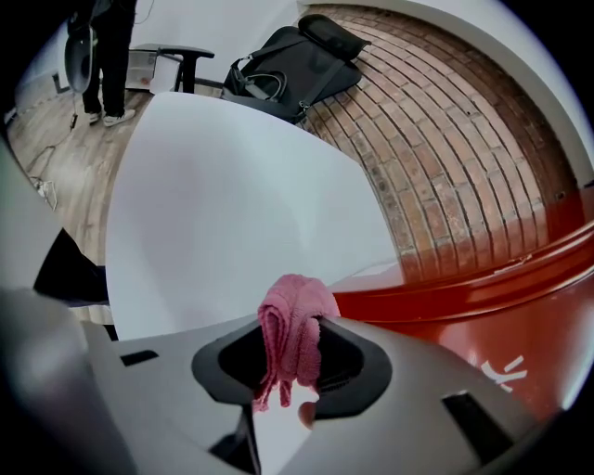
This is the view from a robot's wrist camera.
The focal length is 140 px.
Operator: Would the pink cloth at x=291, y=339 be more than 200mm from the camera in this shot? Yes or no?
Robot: No.
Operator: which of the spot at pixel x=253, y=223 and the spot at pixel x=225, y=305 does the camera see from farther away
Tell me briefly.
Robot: Looks like the spot at pixel x=253, y=223.
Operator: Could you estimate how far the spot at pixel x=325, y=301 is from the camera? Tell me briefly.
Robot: 101mm.
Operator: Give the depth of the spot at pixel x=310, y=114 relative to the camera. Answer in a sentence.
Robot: The depth is 610mm.
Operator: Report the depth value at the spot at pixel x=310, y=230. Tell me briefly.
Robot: 186mm from the camera.
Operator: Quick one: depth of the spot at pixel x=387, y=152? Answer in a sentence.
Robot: The camera is 389mm from the spot at pixel x=387, y=152.
